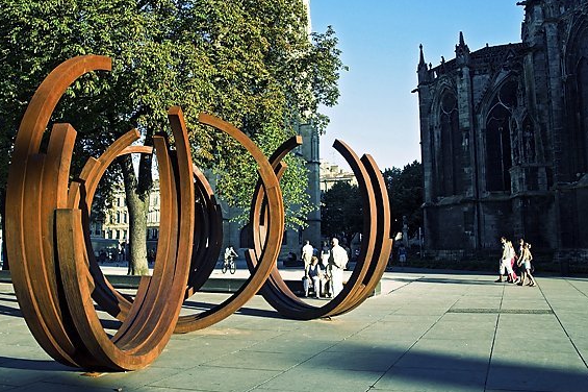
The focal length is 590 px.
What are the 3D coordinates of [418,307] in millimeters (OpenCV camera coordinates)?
(2982, 2646, 14056)

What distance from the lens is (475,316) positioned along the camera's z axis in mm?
12072

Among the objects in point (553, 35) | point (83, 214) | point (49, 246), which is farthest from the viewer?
point (553, 35)

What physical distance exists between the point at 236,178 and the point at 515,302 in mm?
11393

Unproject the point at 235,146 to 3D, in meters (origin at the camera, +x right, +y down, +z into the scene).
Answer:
(-2.03, -1.72, 20.39)

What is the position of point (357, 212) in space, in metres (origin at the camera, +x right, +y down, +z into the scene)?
(7.22, 1.83, 66.85)

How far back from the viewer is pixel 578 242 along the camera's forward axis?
3344cm

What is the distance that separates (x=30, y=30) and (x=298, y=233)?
46399 mm

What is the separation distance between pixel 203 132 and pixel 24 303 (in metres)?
12.3

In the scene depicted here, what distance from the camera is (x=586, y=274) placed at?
2818 cm

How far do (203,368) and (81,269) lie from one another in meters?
2.08

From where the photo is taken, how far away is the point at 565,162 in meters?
34.6

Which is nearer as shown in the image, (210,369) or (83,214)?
(210,369)

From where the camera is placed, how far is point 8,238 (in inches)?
232

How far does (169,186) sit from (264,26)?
595 inches

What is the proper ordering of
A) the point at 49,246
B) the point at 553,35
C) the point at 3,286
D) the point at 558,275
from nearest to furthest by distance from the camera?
the point at 49,246
the point at 3,286
the point at 558,275
the point at 553,35

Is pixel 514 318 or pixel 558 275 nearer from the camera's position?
pixel 514 318

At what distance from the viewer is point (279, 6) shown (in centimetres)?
2259

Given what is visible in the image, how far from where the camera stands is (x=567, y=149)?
34708mm

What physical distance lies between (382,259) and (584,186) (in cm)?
2600

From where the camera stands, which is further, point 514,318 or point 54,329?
point 514,318

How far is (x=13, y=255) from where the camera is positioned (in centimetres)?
591

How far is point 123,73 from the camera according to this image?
16.0m
